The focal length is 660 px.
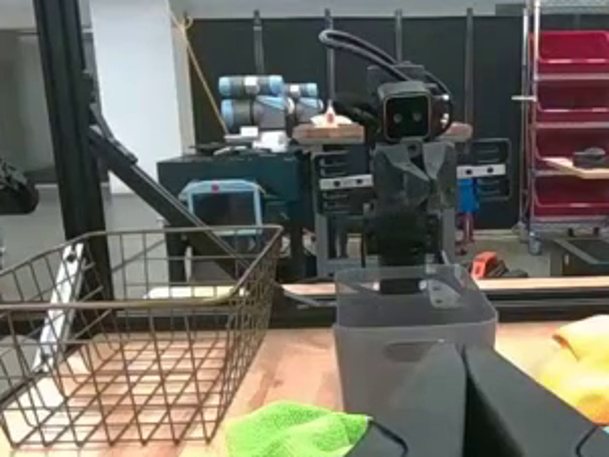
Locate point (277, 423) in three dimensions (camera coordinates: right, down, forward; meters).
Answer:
(-0.014, 0.106, 0.362)

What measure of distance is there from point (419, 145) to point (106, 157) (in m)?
0.361

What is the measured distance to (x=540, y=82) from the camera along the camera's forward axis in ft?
12.623

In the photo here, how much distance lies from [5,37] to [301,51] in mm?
2111

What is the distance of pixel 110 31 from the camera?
16.913 feet

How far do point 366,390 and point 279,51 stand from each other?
13.232 feet

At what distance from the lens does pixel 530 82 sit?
3841 mm

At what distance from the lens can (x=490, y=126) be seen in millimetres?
4015

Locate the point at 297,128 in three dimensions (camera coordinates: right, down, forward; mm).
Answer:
(-18, -394, 2680)

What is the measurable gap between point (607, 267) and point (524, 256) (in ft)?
4.196

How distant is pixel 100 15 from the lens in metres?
5.167

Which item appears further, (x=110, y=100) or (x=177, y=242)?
(x=110, y=100)

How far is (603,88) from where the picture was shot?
378.4 centimetres

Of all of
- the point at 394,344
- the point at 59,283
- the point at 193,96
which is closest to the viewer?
the point at 394,344

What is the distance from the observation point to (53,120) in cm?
76.3

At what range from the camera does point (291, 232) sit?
9.313 feet

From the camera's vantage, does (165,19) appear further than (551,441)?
Yes

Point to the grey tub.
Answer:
[413, 321]
